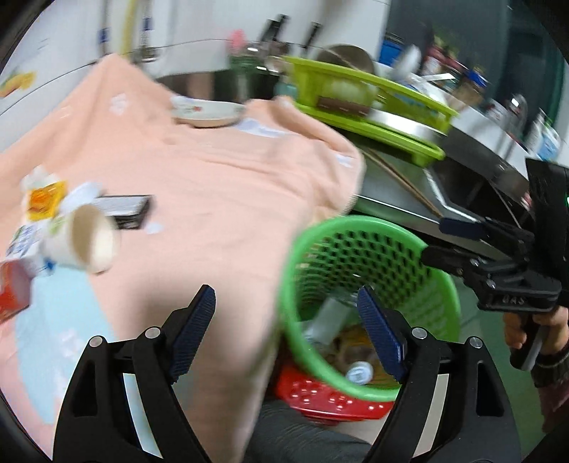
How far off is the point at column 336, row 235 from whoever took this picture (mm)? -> Approx. 340 millimeters.
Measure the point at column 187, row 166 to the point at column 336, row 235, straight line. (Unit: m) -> Approx. 0.259 meters.
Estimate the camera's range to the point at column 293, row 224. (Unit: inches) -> Approx. 10.3 inches.
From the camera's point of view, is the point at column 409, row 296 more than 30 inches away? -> Nope.
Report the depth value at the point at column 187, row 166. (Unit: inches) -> Approx. 12.1 inches.
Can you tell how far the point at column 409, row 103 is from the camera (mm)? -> Approx. 370 millimeters.
